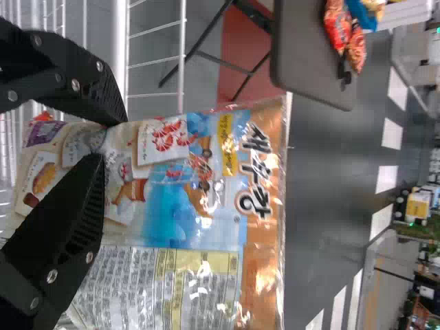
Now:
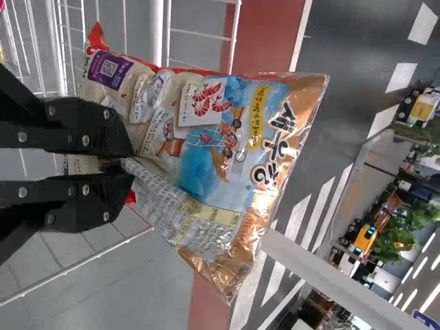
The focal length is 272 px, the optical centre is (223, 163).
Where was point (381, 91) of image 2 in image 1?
[372, 192]
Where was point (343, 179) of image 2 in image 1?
[355, 288]
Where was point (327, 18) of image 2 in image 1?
[306, 132]
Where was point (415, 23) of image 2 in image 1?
[385, 132]
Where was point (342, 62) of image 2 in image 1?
[327, 167]
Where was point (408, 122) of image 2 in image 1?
[407, 221]
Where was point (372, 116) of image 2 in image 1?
[370, 217]
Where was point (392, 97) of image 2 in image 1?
[383, 197]
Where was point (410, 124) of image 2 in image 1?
[409, 223]
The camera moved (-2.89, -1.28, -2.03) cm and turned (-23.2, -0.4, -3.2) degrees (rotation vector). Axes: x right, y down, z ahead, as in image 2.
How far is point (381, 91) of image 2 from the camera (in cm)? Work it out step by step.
Match in image 1: (372, 192)
Lens distortion: small
Without the rotation = (372, 192) rotated by (23.2, 0.4, 3.2) degrees = (381, 88)
Disparity in y = 88 − 91 = -3 px, too small to triangulate
Depth by eye ≈ 475.8 cm
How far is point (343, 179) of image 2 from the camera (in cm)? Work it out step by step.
Match in image 1: (355, 288)
Lens distortion: small
Without the rotation = (355, 288) rotated by (23.2, 0.4, 3.2) degrees = (341, 177)
Disparity in x = 341 − 343 = -2 px, too small to triangulate
Depth by eye ≈ 541.8 cm
